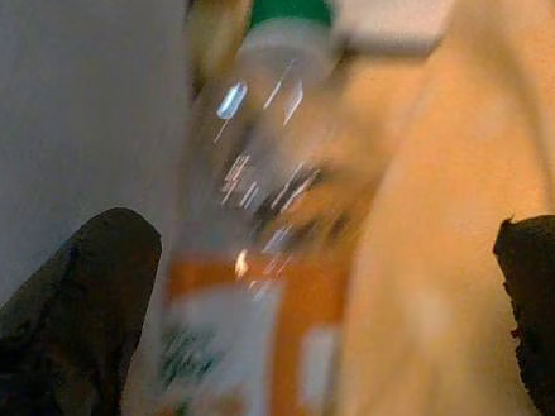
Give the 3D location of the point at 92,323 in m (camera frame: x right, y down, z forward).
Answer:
(-0.025, 0.016, 0.071)

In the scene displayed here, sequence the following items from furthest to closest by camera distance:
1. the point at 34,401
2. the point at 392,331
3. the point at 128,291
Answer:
the point at 392,331 > the point at 128,291 > the point at 34,401

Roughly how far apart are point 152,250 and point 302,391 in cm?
5.8

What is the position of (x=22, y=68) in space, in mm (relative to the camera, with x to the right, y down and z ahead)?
(-48, -26, 96)

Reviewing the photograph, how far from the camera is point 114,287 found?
7.9cm

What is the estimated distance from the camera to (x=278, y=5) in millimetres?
147

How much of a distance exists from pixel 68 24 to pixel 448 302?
0.103 meters

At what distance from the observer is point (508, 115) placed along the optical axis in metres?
0.123

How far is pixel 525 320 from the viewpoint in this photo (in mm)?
91

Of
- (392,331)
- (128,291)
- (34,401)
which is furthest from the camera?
(392,331)

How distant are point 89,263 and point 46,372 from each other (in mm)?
19

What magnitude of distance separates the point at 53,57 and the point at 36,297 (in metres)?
0.055

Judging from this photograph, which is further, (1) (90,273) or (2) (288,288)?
(2) (288,288)

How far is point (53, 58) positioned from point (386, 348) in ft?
0.323

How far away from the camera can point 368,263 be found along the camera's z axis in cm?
13.2

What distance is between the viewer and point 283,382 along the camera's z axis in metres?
0.125

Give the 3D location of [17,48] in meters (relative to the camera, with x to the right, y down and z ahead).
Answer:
(-0.048, -0.030, 0.095)

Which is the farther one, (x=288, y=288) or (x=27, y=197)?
(x=288, y=288)

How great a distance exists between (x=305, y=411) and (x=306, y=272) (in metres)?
0.034

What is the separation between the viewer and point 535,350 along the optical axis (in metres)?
0.086

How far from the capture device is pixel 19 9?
0.311ft

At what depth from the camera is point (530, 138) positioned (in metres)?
0.116
